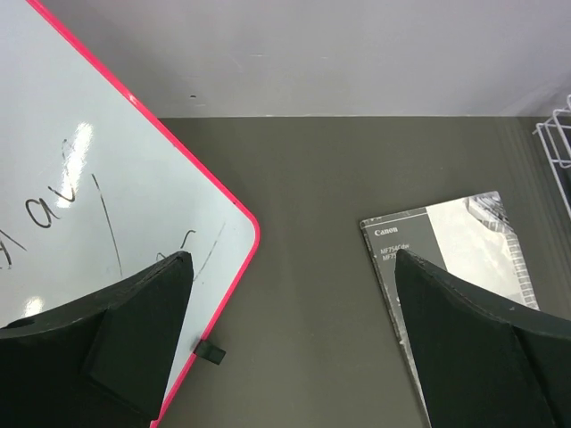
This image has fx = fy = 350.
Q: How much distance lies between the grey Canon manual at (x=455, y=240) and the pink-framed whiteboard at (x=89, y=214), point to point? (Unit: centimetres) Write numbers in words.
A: thirty-eight centimetres
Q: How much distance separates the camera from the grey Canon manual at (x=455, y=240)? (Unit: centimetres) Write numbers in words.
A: forty-two centimetres
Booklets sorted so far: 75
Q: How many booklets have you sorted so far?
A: I have sorted 75 booklets so far.
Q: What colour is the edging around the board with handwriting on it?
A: The edging is a pinkish red.
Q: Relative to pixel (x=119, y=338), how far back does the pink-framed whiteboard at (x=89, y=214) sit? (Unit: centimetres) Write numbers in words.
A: fourteen centimetres
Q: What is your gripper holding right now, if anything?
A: Nothing, it's empty.
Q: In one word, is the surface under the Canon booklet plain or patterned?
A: Plain
